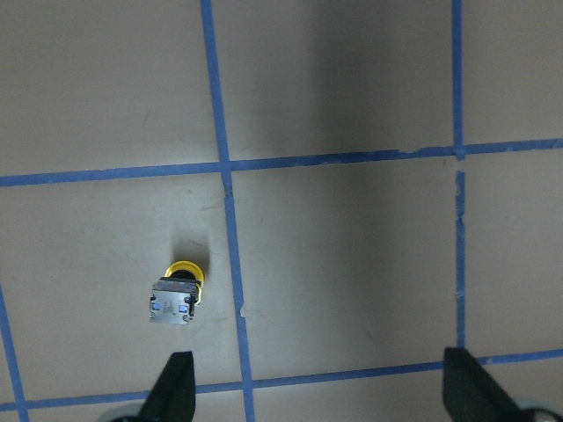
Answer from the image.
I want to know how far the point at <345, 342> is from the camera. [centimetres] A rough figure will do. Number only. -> 45
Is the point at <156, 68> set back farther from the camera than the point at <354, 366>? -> No.
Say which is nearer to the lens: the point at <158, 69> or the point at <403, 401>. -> point at <158, 69>
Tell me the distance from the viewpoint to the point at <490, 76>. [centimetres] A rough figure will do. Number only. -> 41
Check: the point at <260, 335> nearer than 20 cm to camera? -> No.
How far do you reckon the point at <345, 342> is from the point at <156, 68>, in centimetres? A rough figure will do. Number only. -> 34
